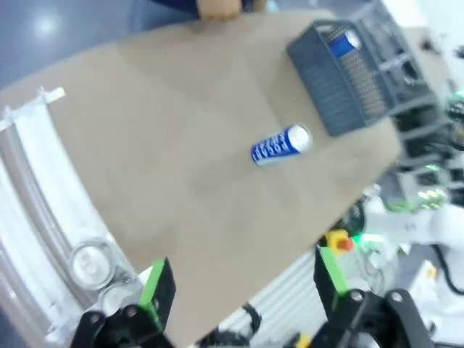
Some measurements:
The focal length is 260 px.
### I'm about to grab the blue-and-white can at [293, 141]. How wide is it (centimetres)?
4 centimeters

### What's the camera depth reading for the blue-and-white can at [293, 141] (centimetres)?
43 centimeters

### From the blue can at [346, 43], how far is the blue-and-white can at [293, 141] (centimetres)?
38 centimeters

